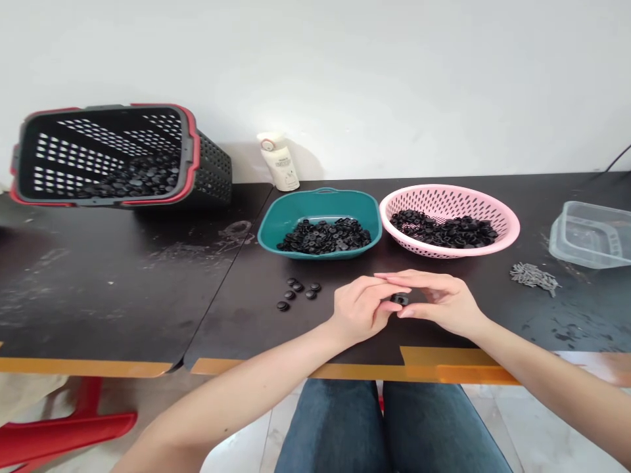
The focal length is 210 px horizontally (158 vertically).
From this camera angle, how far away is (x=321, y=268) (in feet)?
1.466

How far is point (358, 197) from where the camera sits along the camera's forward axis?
42.7 centimetres

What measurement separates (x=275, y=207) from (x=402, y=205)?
0.275m

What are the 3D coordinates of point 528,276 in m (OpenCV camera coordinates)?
(0.366, 0.090, 0.314)

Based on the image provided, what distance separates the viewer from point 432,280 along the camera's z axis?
0.204 meters

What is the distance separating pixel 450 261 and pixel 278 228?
0.343 meters

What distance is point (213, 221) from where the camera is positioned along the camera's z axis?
1.819ft

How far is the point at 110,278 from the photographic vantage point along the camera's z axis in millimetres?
470

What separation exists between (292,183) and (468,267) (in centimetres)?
50.0

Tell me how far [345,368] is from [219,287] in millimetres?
270

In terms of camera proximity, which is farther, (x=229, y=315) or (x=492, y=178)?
(x=492, y=178)

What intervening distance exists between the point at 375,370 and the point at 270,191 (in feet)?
1.906

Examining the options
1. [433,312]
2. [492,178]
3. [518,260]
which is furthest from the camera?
[492,178]

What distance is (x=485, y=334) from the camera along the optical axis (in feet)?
0.670

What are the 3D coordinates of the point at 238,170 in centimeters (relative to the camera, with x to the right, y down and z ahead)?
(-22.1, -25.9, 64.5)

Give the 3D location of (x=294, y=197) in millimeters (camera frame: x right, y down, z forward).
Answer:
(-42, -112, 452)

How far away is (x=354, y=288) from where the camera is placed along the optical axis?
0.704 ft

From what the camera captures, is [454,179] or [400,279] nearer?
[400,279]

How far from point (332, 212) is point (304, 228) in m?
0.080

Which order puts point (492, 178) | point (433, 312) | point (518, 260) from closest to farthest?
1. point (433, 312)
2. point (518, 260)
3. point (492, 178)

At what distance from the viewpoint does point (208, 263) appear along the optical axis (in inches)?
17.71

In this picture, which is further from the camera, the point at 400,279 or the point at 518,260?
the point at 518,260

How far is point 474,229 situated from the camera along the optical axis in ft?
1.181
